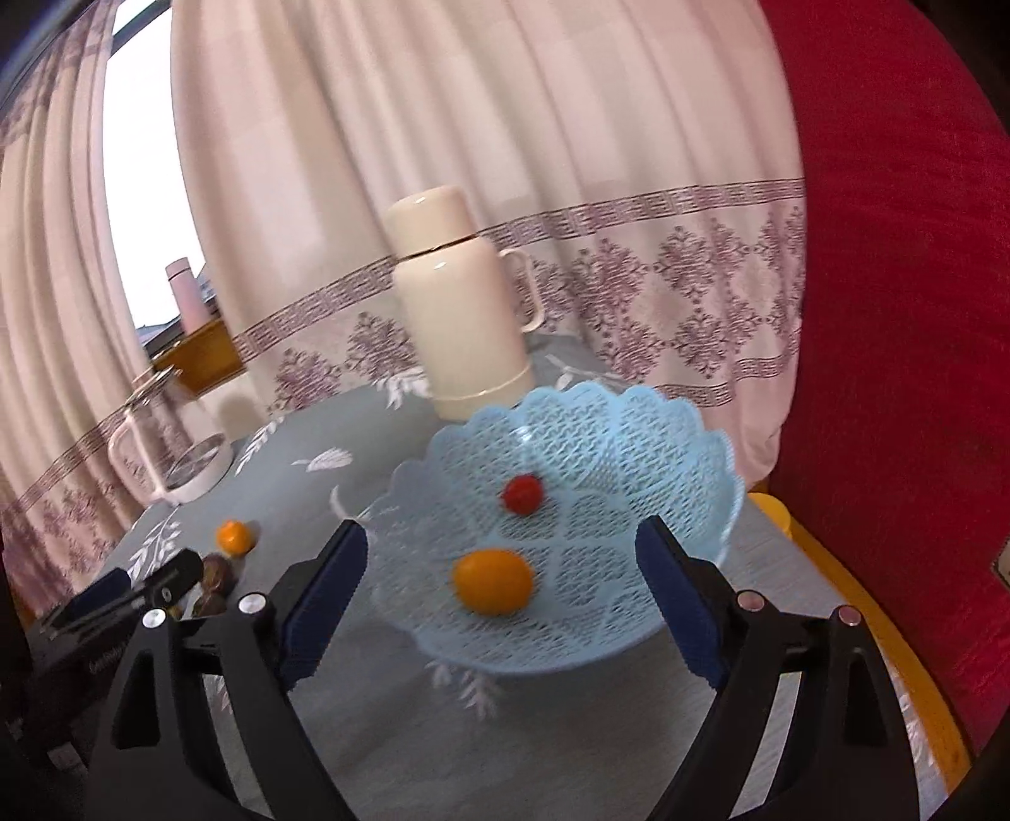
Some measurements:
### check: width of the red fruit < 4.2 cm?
yes

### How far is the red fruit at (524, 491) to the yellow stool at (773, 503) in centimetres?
91.8

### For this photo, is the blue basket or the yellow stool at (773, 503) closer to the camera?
blue basket

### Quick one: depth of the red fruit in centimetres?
25.7

